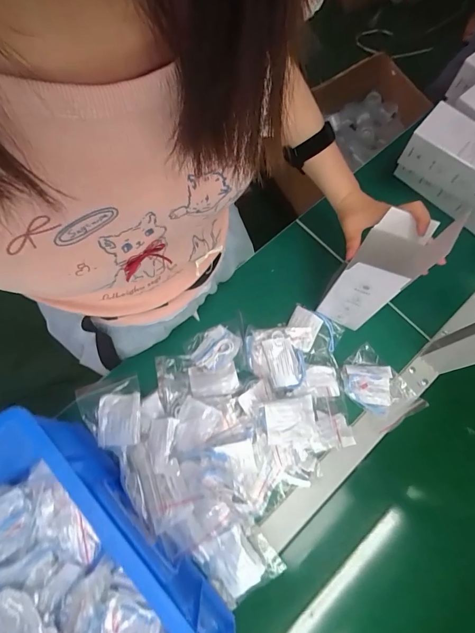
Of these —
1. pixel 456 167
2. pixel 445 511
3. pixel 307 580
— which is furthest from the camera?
pixel 307 580

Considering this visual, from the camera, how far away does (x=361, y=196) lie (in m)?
0.463

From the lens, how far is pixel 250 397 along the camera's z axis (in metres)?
0.510

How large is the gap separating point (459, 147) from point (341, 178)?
0.632 feet

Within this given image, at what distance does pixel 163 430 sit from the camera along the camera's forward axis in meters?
0.481

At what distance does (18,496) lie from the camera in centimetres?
44.8

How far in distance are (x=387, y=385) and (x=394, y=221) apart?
9.79 inches

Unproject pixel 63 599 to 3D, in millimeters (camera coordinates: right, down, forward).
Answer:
(-204, 332, 418)

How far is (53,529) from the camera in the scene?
17.36 inches

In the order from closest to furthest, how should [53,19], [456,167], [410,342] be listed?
[53,19]
[456,167]
[410,342]

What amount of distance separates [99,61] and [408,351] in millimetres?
615

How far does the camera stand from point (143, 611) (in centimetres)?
41.5

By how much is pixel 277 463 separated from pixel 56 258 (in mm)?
379

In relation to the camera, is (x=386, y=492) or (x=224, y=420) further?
(x=386, y=492)

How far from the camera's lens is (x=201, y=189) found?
0.246 metres

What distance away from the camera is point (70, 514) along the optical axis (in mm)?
447

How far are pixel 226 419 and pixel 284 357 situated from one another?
0.119 meters

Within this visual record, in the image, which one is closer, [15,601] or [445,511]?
[15,601]

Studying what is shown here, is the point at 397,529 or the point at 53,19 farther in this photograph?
the point at 397,529

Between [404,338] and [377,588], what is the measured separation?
0.610 meters

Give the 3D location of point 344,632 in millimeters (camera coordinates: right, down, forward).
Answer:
(239, 709, 799)

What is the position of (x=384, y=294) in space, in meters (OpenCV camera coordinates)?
(0.180, -0.027, 0.436)

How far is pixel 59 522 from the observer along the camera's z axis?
17.39 inches
